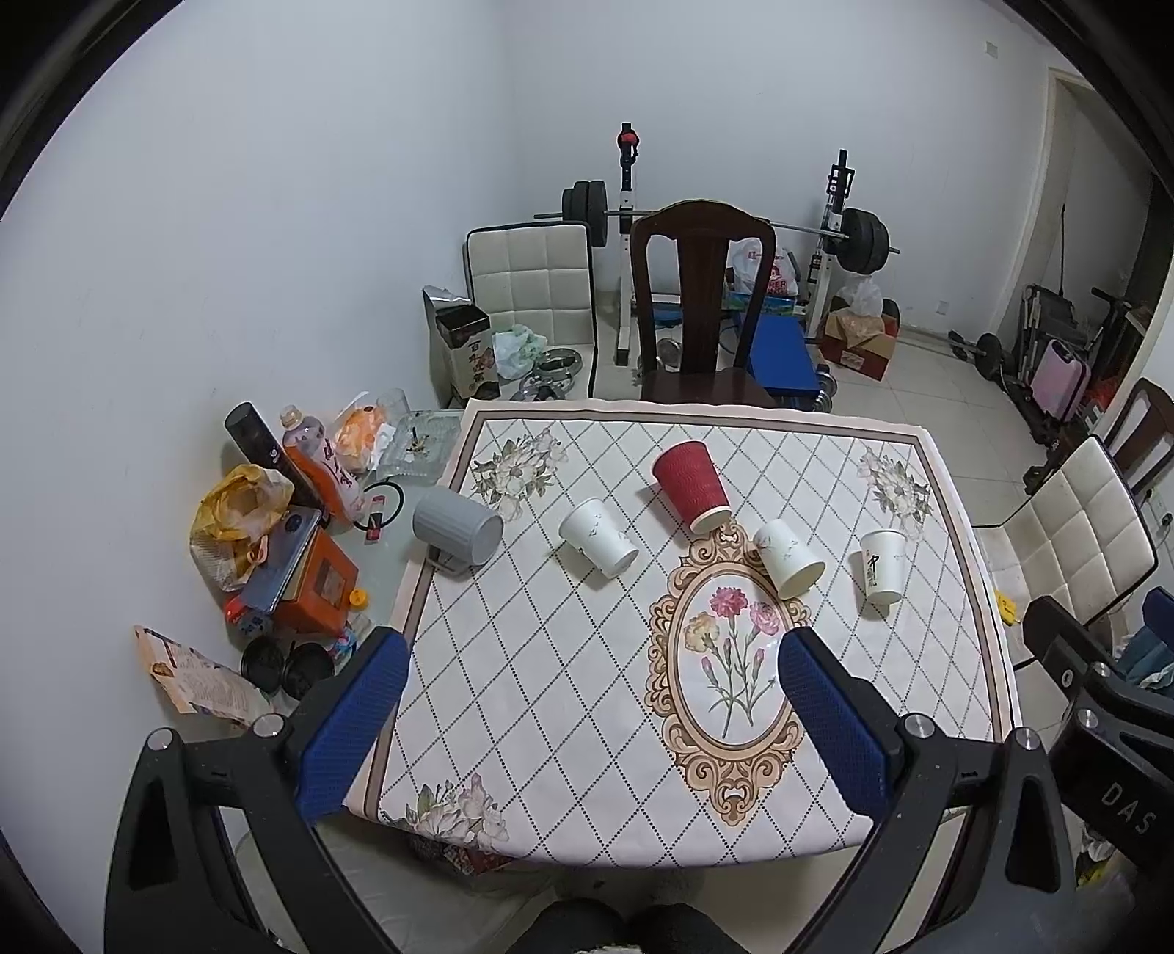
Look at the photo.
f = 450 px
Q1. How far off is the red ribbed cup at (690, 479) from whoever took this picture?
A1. 23.4 inches

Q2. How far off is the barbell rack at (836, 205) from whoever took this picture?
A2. 60.6 inches

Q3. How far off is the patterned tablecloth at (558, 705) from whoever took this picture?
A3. 19.1 inches

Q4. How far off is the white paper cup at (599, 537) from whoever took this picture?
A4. 21.9 inches

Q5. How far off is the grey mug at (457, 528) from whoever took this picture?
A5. 22.0 inches

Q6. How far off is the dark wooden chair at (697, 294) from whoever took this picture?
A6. 46.7 inches

